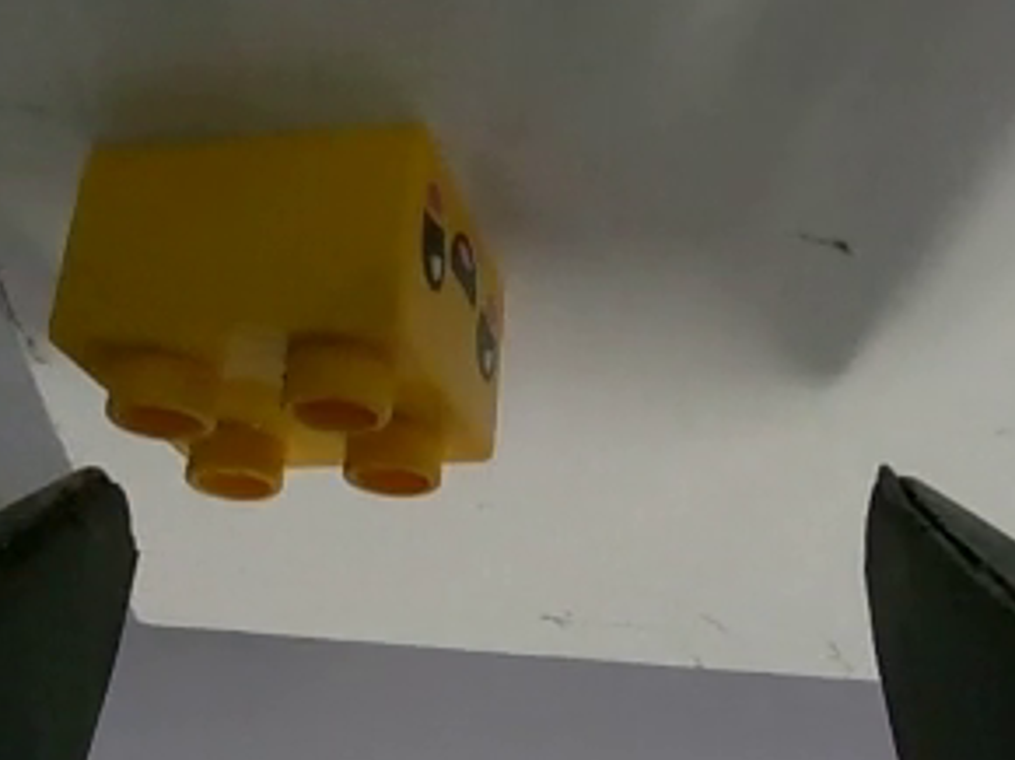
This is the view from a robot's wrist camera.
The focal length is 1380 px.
To grasp the orange-yellow lego located at (278, 302), what opening width is needed?
=> I'd say 0.042 metres.
